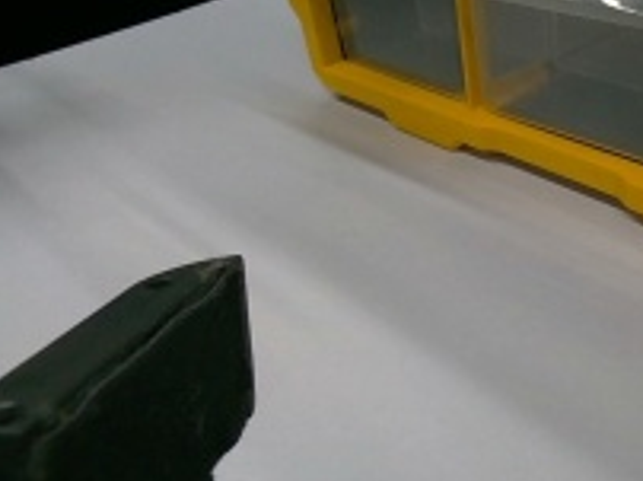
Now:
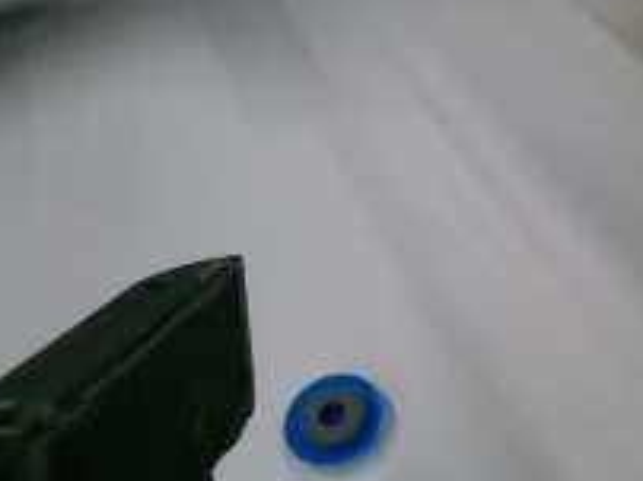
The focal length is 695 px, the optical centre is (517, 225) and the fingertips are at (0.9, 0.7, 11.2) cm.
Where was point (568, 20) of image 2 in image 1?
[251, 122]
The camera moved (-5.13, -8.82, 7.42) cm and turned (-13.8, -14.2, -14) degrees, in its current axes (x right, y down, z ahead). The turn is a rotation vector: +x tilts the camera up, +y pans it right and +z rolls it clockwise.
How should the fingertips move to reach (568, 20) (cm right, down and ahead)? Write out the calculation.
Match in image 1: (251, 122)
Lens distortion: small
Without the rotation = (251, 122) rotated by (13.8, 14.2, 14) degrees = (475, -90)
Shift in y = -90 - 20 = -110 px
Pixels from centre = -90 - 225 = -315 px
Depth = (focal length × move down - pixels from centre × move ahead) / shift = (695 × (-8.82) - (-315) × 7.42) / (-110) = (-6129.9 - (-2337.3)) / (-110) = -3792.6 / (-110) = 34.5 cm
Right of the camera = (x - centre x) × depth / focal length = (568 - 517) × 34.5 / 695 = 2.5 cm
Down from the camera = (y - centre y) × depth / focal length = (20 - 225) × 34.5 / 695 = -10.2 cm
From the fingertips = (right, down, depth) - fingertips = (2.5, -10.2, 34.5) - (0.9, 0.7, 11.2) = (1.6, -10.9, 23.3) cm
Between the fingers? no
